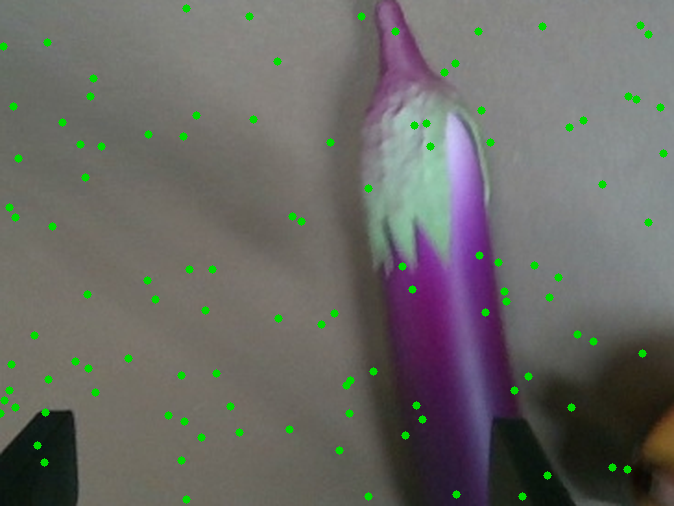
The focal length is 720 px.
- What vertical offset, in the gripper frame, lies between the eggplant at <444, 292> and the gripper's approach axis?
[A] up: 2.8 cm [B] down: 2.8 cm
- [A]
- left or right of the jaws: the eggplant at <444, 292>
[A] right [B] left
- [A]
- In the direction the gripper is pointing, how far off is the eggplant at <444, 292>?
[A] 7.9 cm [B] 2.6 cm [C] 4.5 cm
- [C]
